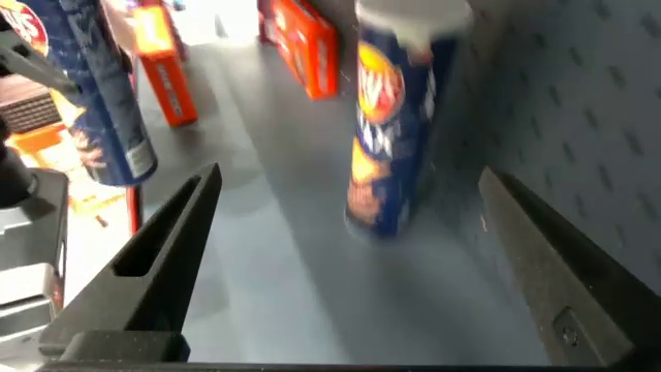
1. which of pixel column 659, row 250 and pixel column 385, row 338 does the camera see from farther away
Pixel column 385, row 338.
2. How far off is the held can located at column 103, row 93 from whoever took this picture?
About 11.0 in.
3. camera to pixel column 572, row 332 distance pls
About 3.0 in.
4. need distance pixel column 659, row 250 to the held can located at column 103, row 93
About 15.6 in.
5. In this picture, how far from the camera is pixel column 381, row 182?
About 11.2 in.
6. How far does pixel column 381, row 182 sit from pixel column 490, row 23?
About 5.5 in.
7. How far away from the viewer does pixel column 106, row 78 sit?
About 10.9 in.
